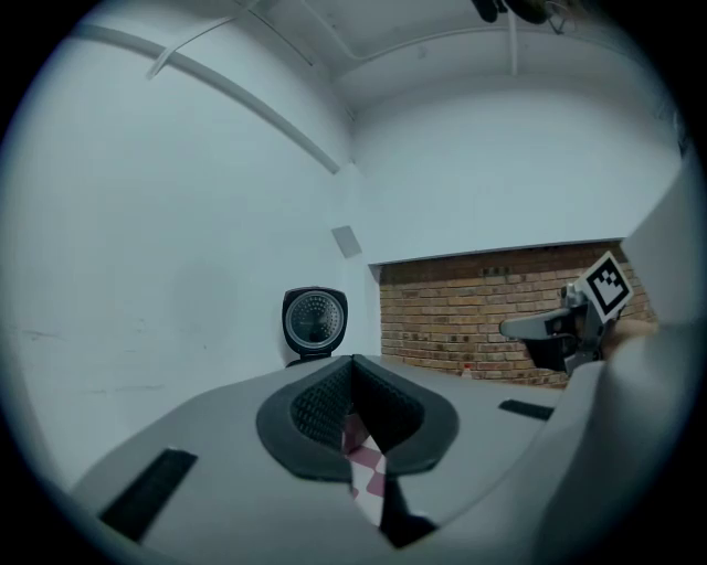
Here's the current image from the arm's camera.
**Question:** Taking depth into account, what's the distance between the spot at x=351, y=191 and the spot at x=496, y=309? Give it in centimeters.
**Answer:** I'd say 119.0 cm.

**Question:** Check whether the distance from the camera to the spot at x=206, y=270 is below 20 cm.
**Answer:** no

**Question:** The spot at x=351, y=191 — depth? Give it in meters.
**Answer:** The spot at x=351, y=191 sits about 1.046 m away.

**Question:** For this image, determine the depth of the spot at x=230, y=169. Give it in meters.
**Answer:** Maybe 0.518 m.

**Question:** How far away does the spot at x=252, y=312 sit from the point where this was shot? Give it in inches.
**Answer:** Estimated at 23.5 in.

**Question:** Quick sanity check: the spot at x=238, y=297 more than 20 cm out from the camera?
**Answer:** yes

